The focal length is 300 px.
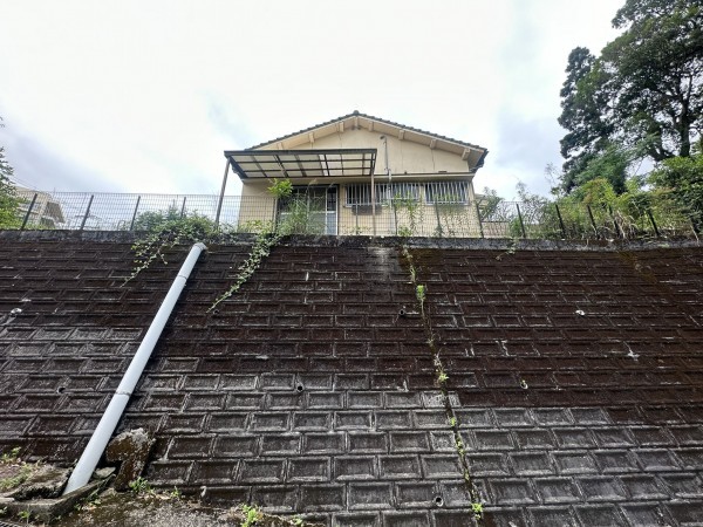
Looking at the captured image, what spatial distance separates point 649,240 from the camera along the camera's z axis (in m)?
5.09

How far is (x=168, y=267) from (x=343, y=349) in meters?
2.92

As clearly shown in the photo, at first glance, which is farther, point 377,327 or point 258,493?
point 377,327

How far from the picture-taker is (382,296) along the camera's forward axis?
4.08 m

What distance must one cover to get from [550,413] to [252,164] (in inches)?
341

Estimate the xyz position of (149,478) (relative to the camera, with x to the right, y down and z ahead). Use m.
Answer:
(-1.59, 1.70, 2.36)

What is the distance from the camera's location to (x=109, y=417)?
2648 mm

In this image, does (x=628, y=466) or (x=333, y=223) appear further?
(x=333, y=223)

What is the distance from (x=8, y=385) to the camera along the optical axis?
299cm

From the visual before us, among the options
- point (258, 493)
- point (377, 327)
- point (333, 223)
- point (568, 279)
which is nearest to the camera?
point (258, 493)

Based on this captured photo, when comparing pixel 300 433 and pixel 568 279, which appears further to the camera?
pixel 568 279

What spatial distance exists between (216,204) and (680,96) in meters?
19.9

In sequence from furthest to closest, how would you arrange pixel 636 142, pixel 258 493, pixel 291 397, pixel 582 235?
pixel 636 142
pixel 582 235
pixel 291 397
pixel 258 493

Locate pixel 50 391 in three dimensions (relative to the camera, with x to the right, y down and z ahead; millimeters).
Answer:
(-2984, 1274, 2965)

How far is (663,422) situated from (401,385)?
2499 millimetres

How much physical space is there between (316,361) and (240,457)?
1.10 metres

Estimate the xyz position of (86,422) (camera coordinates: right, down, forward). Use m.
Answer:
(-2.42, 1.45, 2.73)

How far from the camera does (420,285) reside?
14.0 feet

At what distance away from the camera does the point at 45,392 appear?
296cm

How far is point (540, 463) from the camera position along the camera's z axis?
2.55 metres

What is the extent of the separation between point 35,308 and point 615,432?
6.58 m

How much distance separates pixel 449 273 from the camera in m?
4.52

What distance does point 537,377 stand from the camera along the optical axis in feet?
10.5
